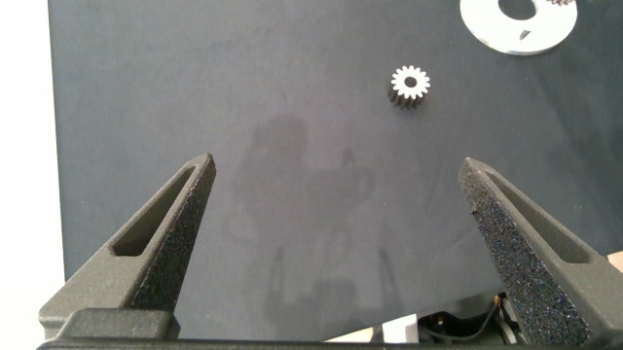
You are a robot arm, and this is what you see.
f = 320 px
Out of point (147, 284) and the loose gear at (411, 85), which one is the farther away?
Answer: the loose gear at (411, 85)
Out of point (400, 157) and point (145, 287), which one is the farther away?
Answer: point (400, 157)
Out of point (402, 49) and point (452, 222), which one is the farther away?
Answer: point (402, 49)
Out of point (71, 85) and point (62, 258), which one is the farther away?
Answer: point (71, 85)
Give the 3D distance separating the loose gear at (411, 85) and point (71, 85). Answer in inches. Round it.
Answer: 17 inches
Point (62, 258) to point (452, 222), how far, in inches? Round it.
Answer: 17 inches
